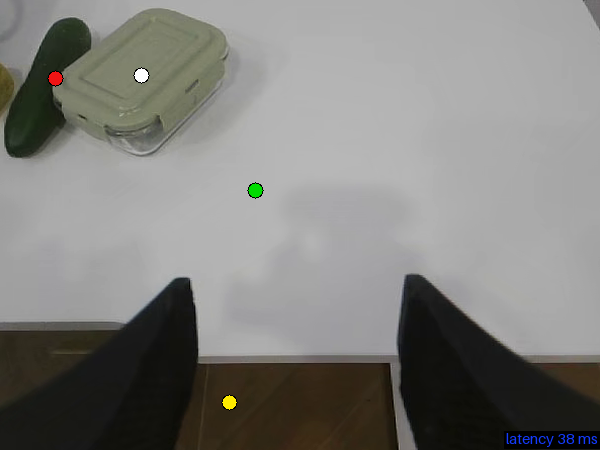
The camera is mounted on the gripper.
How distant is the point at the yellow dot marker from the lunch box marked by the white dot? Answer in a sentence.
The distance of the lunch box marked by the white dot from the point at the yellow dot marker is about 35 inches.
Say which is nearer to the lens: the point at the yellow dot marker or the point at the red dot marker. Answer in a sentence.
Of the point at the red dot marker and the point at the yellow dot marker, the one nearer the lens is the point at the red dot marker.
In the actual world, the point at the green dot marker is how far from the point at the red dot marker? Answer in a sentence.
The distance separating the point at the green dot marker and the point at the red dot marker is roughly 8 inches.
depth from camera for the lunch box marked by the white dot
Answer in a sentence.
The lunch box marked by the white dot has a depth from the camera of 16 inches.
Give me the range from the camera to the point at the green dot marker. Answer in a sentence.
The camera is separated from the point at the green dot marker by 16 inches.
